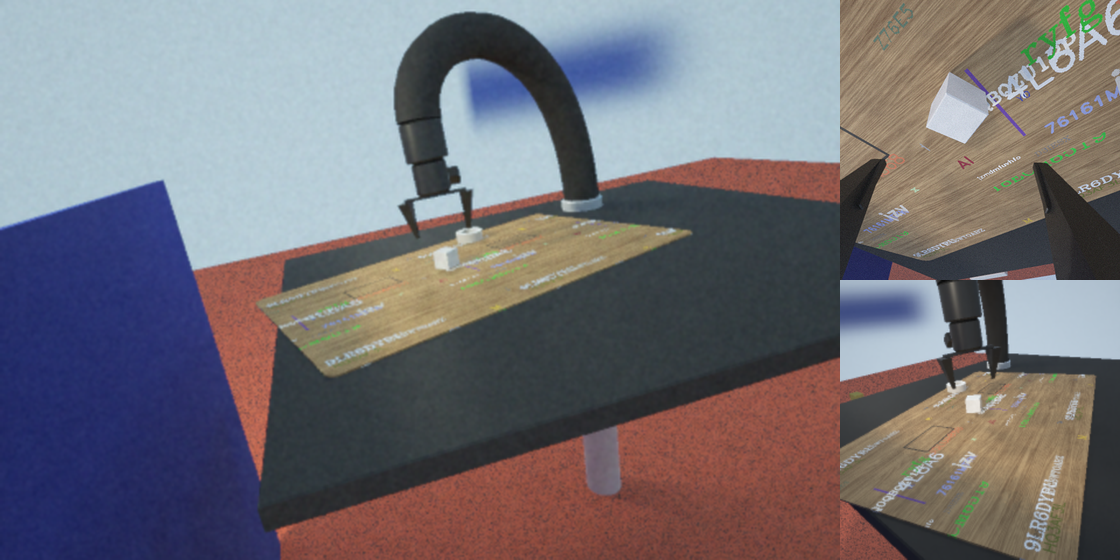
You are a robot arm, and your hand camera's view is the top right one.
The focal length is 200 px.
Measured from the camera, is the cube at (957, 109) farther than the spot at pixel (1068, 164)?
no
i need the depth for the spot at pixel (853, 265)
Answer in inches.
About 21.2 inches from the camera.
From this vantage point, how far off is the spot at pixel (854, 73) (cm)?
13.7 centimetres or so.
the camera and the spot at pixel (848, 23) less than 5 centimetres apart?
no
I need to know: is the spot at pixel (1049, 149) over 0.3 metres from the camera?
no
